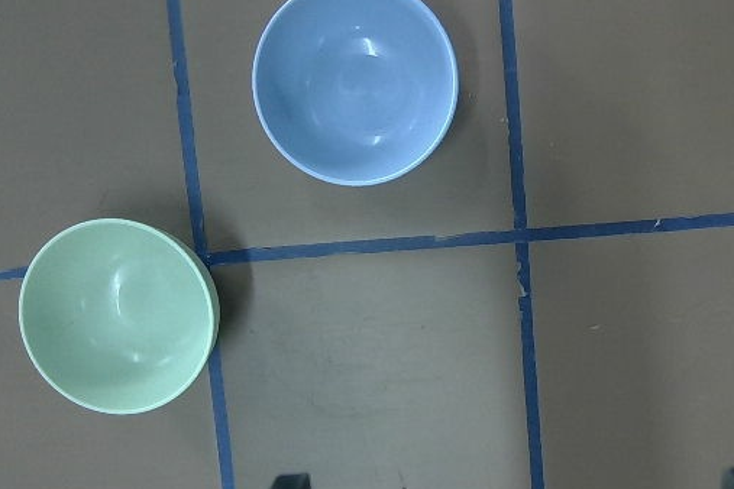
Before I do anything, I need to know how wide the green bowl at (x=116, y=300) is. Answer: 0.133 meters
